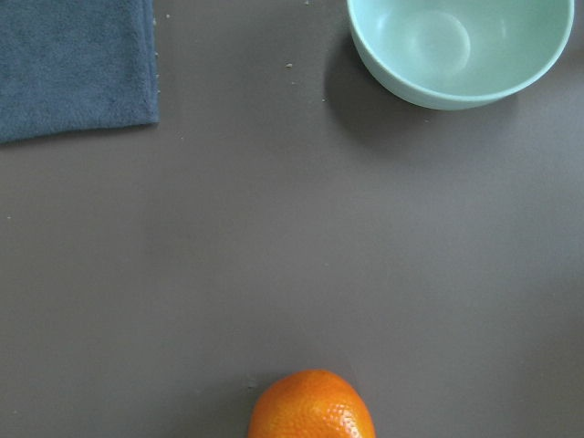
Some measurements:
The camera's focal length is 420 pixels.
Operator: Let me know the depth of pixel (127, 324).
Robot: 27.6 cm
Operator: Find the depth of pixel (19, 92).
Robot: 29.1 cm
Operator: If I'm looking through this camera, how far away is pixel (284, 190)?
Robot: 29.0 cm
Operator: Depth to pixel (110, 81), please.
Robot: 29.0 cm
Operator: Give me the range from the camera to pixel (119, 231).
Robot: 28.6 cm
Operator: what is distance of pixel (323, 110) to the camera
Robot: 29.8 cm
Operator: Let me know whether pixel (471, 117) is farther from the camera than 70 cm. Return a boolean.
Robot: False
